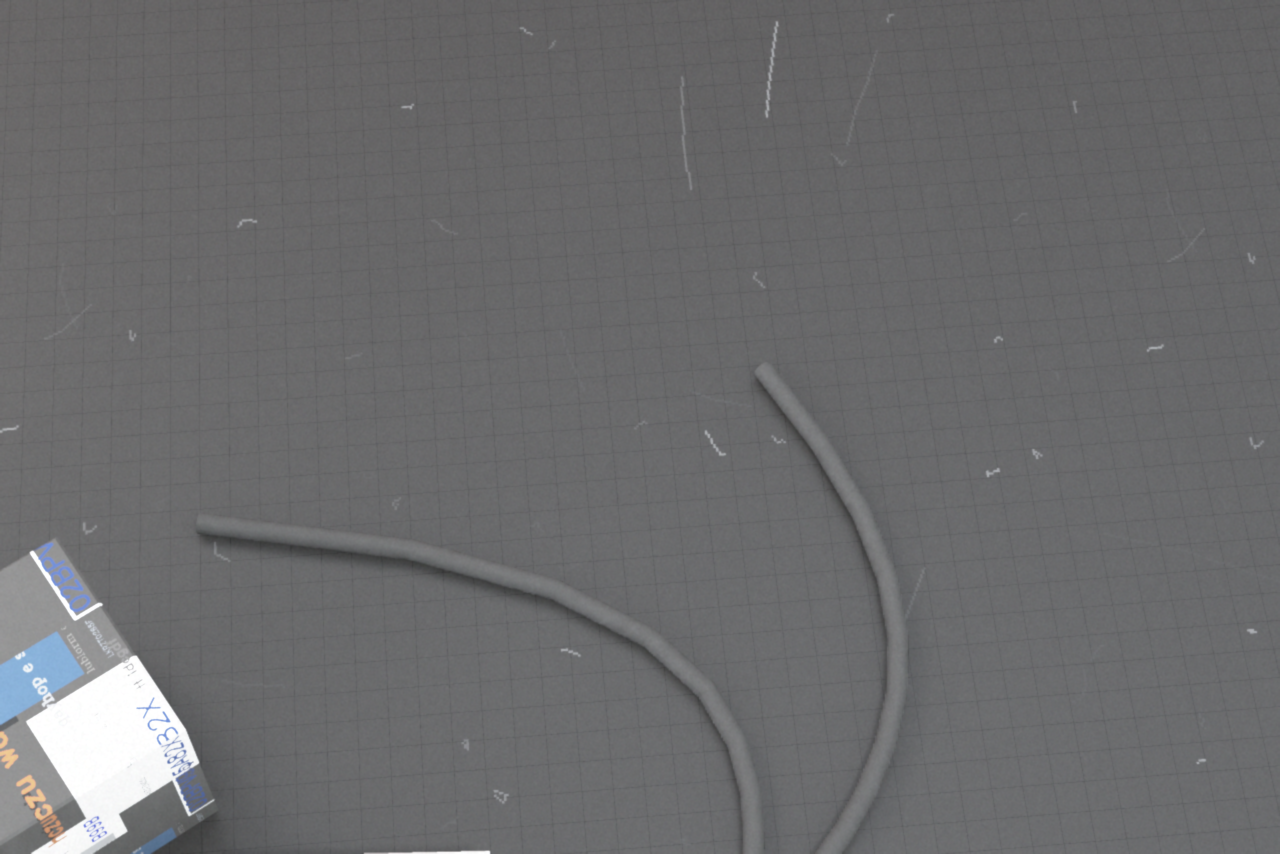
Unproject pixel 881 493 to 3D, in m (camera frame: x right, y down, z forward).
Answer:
(0.075, 0.021, 0.765)

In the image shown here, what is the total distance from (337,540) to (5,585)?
0.111m

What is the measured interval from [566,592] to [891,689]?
10.1 centimetres

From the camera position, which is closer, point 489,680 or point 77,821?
point 77,821

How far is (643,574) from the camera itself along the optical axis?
29.55 inches

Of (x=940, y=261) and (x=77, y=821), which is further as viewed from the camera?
(x=940, y=261)

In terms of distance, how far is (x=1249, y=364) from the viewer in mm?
789

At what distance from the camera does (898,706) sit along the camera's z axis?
0.725m

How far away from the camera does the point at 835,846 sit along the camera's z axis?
2.310ft

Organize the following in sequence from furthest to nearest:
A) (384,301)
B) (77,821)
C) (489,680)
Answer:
(384,301) → (489,680) → (77,821)

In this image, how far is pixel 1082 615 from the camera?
74.6 cm

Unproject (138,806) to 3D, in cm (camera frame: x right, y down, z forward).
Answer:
(-13.8, 10.4, 67.5)

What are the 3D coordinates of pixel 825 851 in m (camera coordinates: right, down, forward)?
(0.053, 0.122, 0.703)

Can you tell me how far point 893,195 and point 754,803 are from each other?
0.221m

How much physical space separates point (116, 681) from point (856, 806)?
0.213 metres

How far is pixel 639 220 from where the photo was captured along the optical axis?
811 millimetres

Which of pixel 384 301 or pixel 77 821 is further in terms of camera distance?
pixel 384 301

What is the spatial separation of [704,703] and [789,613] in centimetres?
4.1

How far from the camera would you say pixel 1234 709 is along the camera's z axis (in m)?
0.733

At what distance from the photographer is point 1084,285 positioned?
0.802 metres

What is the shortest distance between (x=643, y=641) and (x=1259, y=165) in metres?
0.272

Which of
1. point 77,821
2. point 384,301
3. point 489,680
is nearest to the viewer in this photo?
point 77,821

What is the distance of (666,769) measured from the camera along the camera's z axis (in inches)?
28.39
